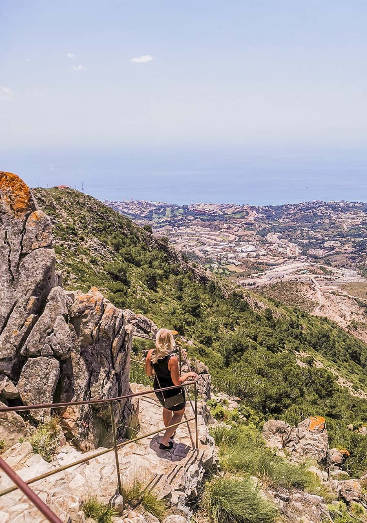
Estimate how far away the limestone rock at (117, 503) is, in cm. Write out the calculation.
Edges: (118, 492), (118, 513)
Physical size ≈ 26.7 cm
Apparent size = 513 - 492 = 21 px
Focal length ≈ 310 px
Depth = focal length * physical size / apparent size = 310 * 26.7 / 21 = 394.1 cm
